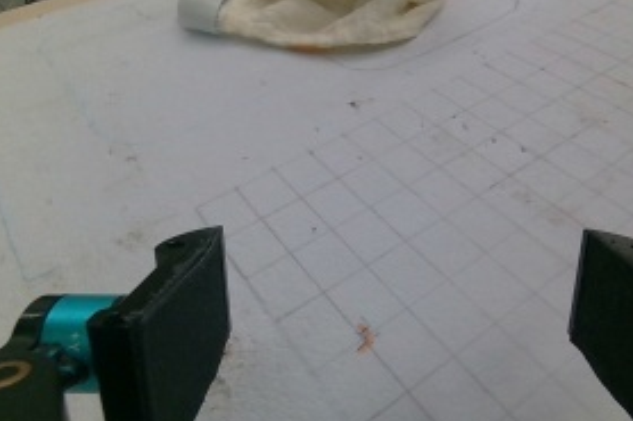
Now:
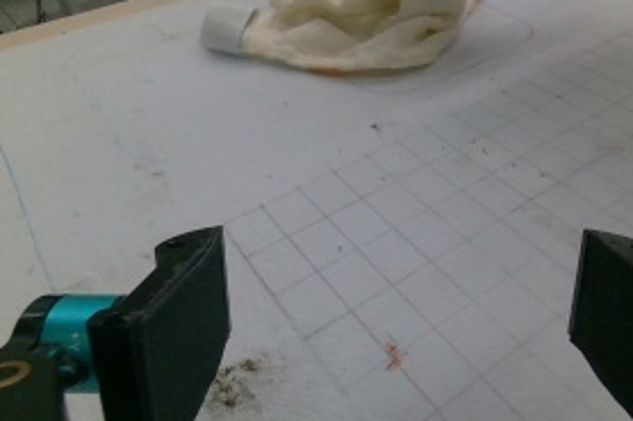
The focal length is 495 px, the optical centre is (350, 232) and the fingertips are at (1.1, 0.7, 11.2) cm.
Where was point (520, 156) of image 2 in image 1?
[500, 131]
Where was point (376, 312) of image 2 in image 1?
[349, 293]
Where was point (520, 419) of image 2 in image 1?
[491, 399]
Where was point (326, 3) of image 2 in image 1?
out of view
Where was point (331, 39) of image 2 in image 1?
[309, 15]
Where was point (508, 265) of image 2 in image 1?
[485, 242]
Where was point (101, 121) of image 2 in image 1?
[75, 105]
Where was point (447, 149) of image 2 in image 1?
[426, 125]
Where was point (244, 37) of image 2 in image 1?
[221, 15]
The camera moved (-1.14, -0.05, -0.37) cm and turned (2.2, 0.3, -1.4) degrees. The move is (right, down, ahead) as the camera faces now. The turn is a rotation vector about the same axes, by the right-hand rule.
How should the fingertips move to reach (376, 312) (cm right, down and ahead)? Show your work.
In image 1: (349, 293)
Lens distortion: small
With the camera's turn undone = (349, 293) rotated by (-2.2, -0.3, 1.4) degrees = (345, 312)
Shift in x = 345 - 376 = -31 px
Pixels from centre = 345 - 350 = -5 px
Depth = (focal length × move right - pixels from centre × move ahead) / shift = (495 × (-1.14) - (-5) × (-0.37)) / (-31) = (-564.3 - 1.85) / (-31) = -566.15 / (-31) = 18.3 cm
Right of the camera = (x - centre x) × depth / focal length = (376 - 350) × 18.3 / 495 = 1.0 cm
Down from the camera = (y - centre y) × depth / focal length = (312 - 232) × 18.3 / 495 = 3.0 cm
Offset = (right, down, depth) - fingertips = (1.0, 3.0, 18.3) - (1.1, 0.7, 11.2) = (-0.1, 2.3, 7.1) cm
If I closed now, would that point be between the fingertips? no
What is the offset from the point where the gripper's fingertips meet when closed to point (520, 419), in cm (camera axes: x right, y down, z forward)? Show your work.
In image 1: (491, 399)
Lens distortion: small
With the camera's turn undone = (491, 399) rotated by (-2.2, -0.3, 1.4) degrees = (486, 424)
Shift in x = 486 - 520 = -34 px
Pixels from centre = 486 - 350 = 136 px
Depth = (focal length × move right - pixels from centre × move ahead) / shift = (495 × (-1.14) - 136 × (-0.37)) / (-34) = (-564.3 - (-50.32)) / (-34) = -513.98 / (-34) = 15.1 cm
Right of the camera = (x - centre x) × depth / focal length = (520 - 350) × 15.1 / 495 = 5.2 cm
Down from the camera = (y - centre y) × depth / focal length = (419 - 232) × 15.1 / 495 = 5.7 cm
Offset = (right, down, depth) - fingertips = (5.2, 5.7, 15.1) - (1.1, 0.7, 11.2) = (4.1, 5.0, 3.9) cm
If I closed now, would that point be between the fingertips? no
